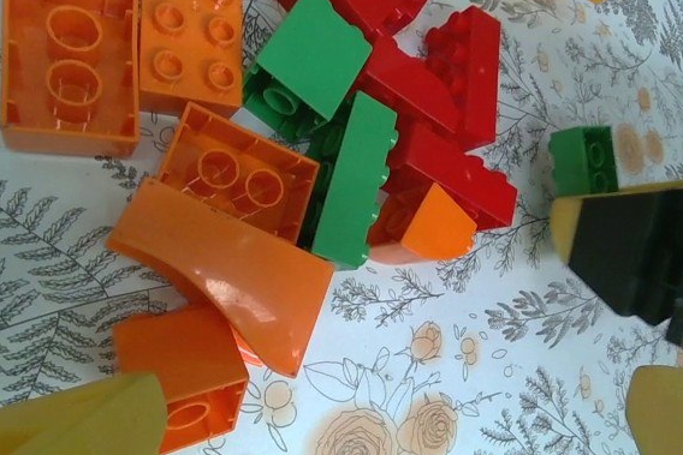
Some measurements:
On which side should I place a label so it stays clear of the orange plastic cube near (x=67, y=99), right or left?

right

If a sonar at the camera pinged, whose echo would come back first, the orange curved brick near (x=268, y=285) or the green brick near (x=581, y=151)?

the orange curved brick

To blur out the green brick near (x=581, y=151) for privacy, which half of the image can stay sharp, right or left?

left

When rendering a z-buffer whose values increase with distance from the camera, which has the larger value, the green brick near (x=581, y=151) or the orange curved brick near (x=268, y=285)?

the green brick

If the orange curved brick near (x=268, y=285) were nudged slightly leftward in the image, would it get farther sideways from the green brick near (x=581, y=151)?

yes

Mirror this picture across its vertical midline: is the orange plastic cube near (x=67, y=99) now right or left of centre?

right

